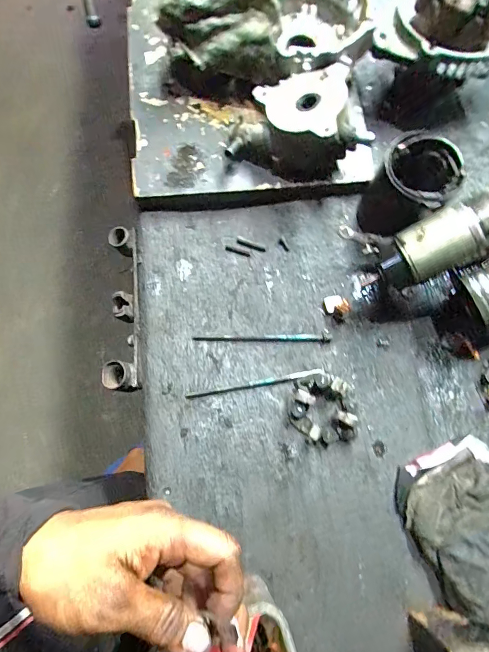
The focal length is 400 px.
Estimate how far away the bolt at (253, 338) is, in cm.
42.0
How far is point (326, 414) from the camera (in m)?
0.376
